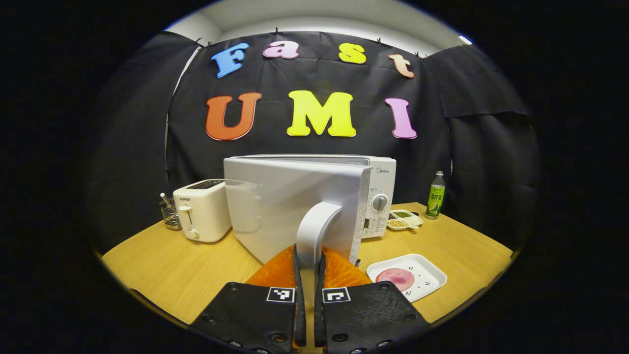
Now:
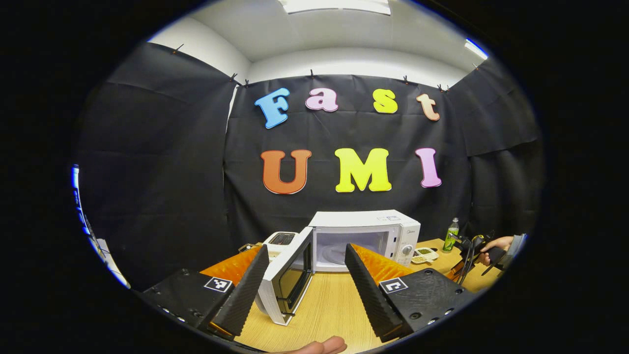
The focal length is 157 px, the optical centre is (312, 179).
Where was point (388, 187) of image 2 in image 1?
[352, 132]
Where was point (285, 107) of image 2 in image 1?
[241, 57]
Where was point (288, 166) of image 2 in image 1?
[234, 110]
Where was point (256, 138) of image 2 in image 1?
[205, 88]
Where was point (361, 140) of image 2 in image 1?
[321, 84]
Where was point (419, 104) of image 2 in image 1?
[391, 61]
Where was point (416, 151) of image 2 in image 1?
[386, 100]
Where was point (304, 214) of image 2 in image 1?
hidden
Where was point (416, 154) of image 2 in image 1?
[386, 102]
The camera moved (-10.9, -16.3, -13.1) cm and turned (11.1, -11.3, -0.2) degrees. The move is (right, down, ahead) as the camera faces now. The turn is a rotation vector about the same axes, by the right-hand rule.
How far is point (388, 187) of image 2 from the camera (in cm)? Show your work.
Same point in image 1: (352, 132)
Lens distortion: too large to triangulate
Depth by eye ≈ 85.6 cm
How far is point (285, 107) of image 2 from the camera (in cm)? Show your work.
Same point in image 1: (241, 57)
Lens distortion: too large to triangulate
Depth by eye ≈ 95.3 cm
